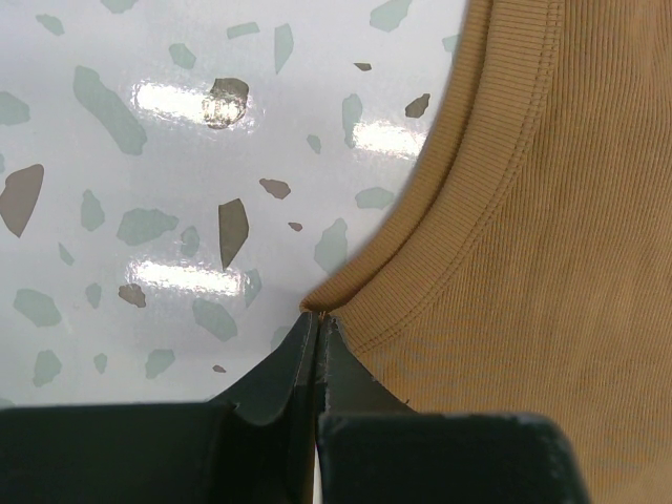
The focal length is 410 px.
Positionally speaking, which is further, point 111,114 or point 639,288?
point 639,288

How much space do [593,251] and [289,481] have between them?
0.484ft

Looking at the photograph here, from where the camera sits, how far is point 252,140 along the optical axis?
14.3 centimetres

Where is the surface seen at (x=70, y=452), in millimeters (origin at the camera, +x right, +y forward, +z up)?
(-21, 31, -15)

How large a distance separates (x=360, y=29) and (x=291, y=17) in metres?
0.023

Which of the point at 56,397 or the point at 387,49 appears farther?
the point at 56,397

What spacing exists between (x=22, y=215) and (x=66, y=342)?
50 mm

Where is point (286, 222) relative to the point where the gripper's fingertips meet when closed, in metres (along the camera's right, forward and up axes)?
(-0.013, 0.003, 0.037)

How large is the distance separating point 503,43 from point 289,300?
118 mm

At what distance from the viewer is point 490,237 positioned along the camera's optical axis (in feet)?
0.495

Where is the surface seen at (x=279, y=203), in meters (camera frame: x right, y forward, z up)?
(-0.023, 0.149, 0.019)

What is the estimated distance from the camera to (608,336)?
168 mm

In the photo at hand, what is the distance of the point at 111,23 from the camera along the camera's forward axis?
0.430 ft

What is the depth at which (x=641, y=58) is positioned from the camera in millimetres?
139

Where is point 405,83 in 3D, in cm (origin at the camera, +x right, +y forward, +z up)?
(2.2, 14.2, 6.0)

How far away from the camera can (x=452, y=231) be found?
5.90 inches

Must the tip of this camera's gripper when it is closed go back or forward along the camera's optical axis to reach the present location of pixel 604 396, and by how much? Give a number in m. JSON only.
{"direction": "forward", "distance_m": 0.028}

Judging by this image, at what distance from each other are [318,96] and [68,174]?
0.301 feet

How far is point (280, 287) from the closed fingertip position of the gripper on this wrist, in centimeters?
2.2

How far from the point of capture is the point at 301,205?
150mm

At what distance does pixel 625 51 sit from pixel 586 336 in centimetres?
10.7

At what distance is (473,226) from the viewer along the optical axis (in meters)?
0.148

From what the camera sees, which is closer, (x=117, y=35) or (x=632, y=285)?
(x=117, y=35)

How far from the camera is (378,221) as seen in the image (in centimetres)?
15.3

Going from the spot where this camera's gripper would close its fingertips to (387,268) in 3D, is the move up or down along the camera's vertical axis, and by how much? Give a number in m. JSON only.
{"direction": "up", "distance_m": 0.020}
